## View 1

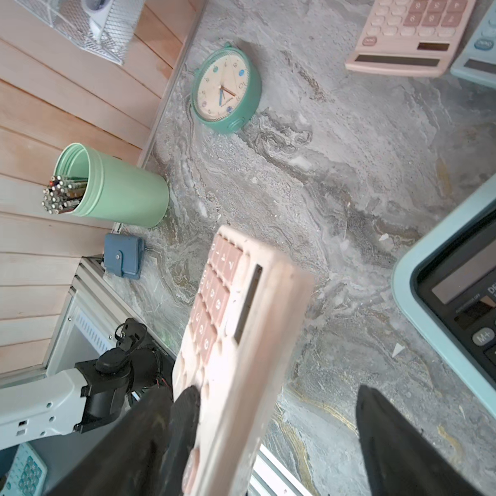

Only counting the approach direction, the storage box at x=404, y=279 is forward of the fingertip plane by 12.4 cm.
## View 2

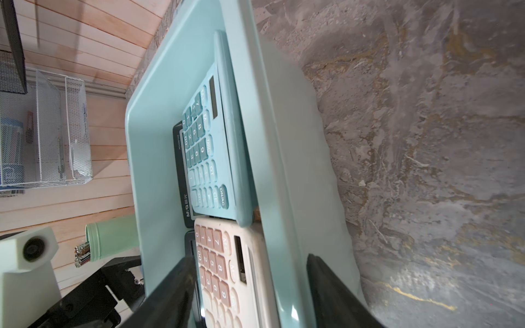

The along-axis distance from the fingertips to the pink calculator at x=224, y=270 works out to 2.5 cm.
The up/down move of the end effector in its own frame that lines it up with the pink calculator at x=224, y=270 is 3.9 cm down.
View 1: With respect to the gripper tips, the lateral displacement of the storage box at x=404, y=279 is 10.9 cm to the right.
